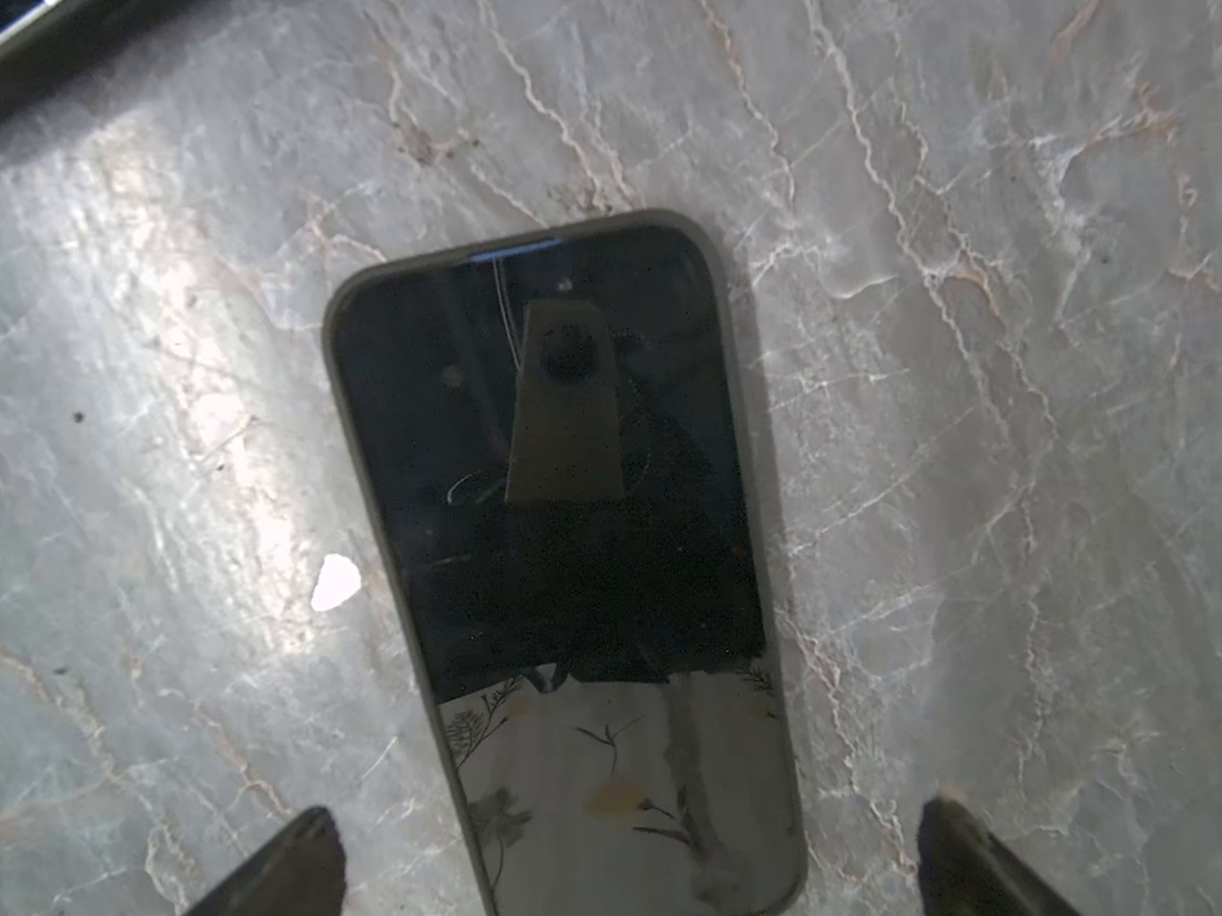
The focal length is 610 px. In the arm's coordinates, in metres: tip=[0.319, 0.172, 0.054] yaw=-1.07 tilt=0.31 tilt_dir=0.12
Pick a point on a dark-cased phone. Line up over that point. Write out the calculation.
Dark-cased phone: at (562, 587)
Where the gripper would land: (597, 702)
Offset right in the image ~ -0.008 m
Offset up in the image ~ 0.026 m
Image right, in the arm's axes = (cos(yaw), sin(yaw)) = (cos(-1.07), sin(-1.07)) = (0.480, -0.877)
Image up, in the arm's axes = (-sin(yaw), cos(yaw)) = (0.877, 0.480)
Move = offset right * image right + offset up * image up = -0.008 * (0.480, -0.877) + 0.026 * (0.877, 0.480) = (0.019, 0.019) m
Target = tip + move = (0.319, 0.172) + (0.019, 0.019) = (0.338, 0.191) m
Length of the move = sqrt(0.019**2 + 0.019**2) = 0.027 m
Lined up before the move (within 0.02 m)? 0.027 >= 0.02, so no
